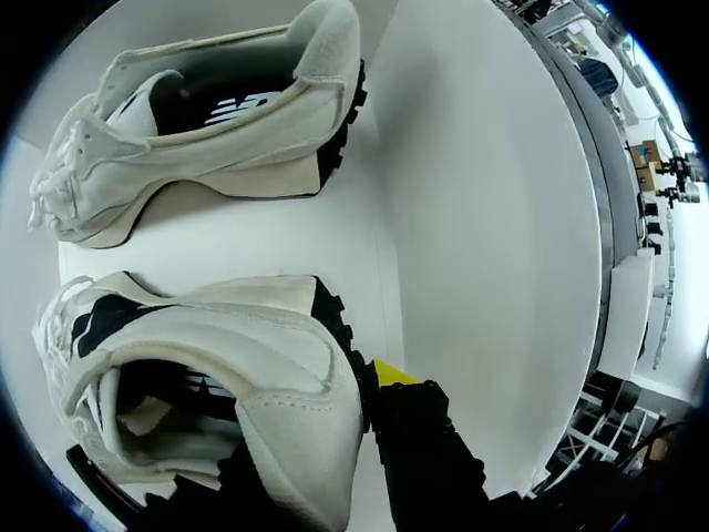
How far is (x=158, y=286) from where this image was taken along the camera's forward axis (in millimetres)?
133

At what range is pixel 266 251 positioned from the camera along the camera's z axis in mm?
152

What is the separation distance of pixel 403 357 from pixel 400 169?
14.2 cm

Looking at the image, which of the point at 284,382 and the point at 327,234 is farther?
the point at 327,234

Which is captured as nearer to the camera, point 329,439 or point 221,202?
point 329,439

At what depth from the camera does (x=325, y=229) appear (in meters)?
0.159

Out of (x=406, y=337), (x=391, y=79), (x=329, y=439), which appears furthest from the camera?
(x=406, y=337)

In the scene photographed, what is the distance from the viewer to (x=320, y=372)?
0.235 feet

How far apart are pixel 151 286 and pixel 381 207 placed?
19.0 centimetres

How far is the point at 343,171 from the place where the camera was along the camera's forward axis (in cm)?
16.0

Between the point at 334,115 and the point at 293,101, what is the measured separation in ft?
0.068

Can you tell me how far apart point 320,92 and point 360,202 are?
0.095m

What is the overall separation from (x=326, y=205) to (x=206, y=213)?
88 mm

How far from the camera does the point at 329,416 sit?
6.4 cm

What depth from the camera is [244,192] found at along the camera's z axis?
0.137 metres

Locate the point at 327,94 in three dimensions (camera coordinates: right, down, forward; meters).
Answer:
(-0.010, -0.071, 0.074)

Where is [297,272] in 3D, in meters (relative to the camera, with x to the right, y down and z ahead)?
(-0.037, 0.000, 0.155)

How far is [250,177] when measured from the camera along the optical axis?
123mm

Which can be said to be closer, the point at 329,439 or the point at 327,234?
the point at 329,439

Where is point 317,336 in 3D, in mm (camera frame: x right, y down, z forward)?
(-13, 24, 85)

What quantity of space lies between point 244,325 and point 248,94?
135 mm

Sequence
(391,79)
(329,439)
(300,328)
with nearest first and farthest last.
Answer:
(329,439)
(300,328)
(391,79)

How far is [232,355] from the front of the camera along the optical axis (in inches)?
2.51
